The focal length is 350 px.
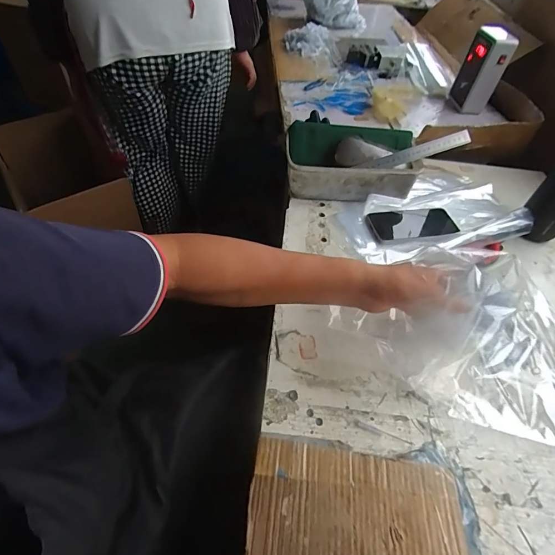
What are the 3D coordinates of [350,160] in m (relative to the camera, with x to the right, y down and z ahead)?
(0.146, -0.243, 0.709)

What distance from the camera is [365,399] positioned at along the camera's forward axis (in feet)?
1.57

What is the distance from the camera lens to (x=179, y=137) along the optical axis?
3.707 ft

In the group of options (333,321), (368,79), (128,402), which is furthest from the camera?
(368,79)

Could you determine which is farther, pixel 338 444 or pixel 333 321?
pixel 333 321

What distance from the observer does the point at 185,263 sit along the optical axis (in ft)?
1.23

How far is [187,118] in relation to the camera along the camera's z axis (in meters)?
1.07

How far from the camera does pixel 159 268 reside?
1.134 feet

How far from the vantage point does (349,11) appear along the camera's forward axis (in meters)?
1.44

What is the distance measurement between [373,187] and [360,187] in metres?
0.03

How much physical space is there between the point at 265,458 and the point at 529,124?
966 mm

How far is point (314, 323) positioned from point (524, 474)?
296 mm

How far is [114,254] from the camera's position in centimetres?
30.1

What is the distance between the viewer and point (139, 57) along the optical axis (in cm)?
76.7

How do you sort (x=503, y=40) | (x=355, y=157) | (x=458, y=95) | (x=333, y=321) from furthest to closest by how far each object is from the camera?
1. (x=458, y=95)
2. (x=503, y=40)
3. (x=355, y=157)
4. (x=333, y=321)

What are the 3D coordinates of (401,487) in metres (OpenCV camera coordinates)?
(0.134, 0.228, 0.417)

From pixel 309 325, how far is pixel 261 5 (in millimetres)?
2122

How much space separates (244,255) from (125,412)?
26.0cm

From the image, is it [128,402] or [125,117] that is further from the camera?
[125,117]

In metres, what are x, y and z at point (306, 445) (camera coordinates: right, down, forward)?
(0.032, 0.194, 0.435)

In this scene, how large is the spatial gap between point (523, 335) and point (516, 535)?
259 millimetres

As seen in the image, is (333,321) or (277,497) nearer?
(277,497)

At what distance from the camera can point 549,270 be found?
2.151 feet
